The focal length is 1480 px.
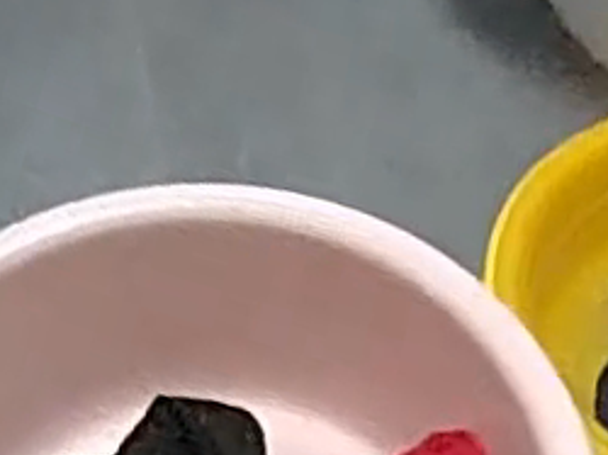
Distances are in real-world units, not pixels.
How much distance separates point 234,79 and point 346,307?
0.293 meters

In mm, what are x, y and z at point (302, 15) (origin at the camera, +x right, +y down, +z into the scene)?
(-1, -165, 1149)

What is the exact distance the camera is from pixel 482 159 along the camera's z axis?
1048 mm

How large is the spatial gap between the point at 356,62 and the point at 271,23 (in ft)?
0.253

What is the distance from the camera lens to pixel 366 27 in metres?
1.140

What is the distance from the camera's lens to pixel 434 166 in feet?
3.442

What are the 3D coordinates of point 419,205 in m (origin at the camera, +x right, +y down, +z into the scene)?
(0.079, -0.015, 1.024)

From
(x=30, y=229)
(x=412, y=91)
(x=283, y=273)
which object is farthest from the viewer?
(x=412, y=91)

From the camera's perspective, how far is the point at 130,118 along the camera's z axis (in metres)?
1.089

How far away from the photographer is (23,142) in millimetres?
1078

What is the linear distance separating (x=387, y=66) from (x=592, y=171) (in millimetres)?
274

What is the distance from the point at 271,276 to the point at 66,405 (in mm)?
142

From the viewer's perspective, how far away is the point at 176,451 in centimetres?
82.8

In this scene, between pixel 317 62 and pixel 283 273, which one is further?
pixel 317 62

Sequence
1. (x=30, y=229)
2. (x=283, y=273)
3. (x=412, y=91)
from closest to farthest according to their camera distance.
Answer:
(x=30, y=229) < (x=283, y=273) < (x=412, y=91)

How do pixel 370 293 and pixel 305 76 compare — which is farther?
pixel 305 76

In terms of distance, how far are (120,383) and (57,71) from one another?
1.165 feet

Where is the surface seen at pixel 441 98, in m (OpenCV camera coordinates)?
(0.100, -0.095, 1.091)

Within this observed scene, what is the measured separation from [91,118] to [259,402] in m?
0.327

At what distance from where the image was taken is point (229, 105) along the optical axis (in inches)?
43.05

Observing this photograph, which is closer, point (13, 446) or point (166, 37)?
point (13, 446)

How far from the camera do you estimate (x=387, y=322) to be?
0.870 meters

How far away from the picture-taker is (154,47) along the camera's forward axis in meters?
1.135
